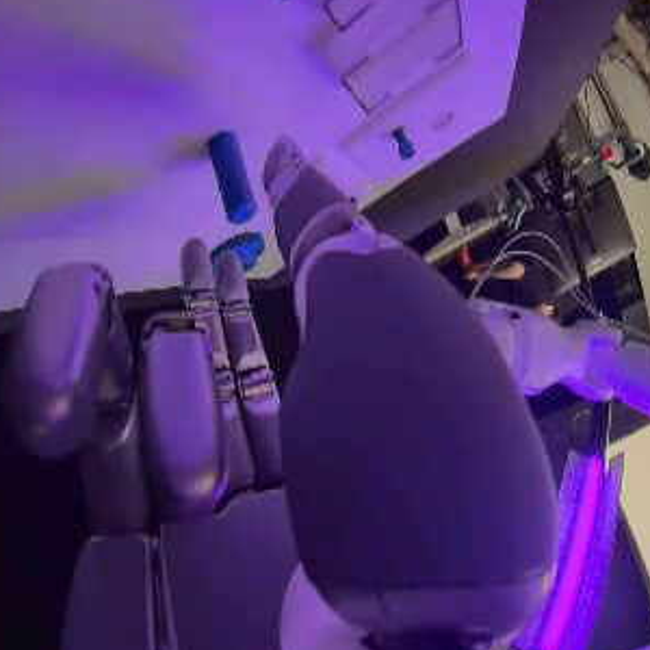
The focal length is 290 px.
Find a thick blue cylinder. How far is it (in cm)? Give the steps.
Pixel: (224, 148)
Opposite edges: (220, 133), (244, 223)
Apparent size = √((244 − 220)² + (223 − 133)²) = 93 px
Physical size ≈ 4.4 cm
Distance = focal length × physical size / apparent size = 290 × 4.4 / 93 = 13.7 cm
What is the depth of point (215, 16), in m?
0.088
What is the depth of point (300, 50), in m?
0.121
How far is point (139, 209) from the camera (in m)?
0.167
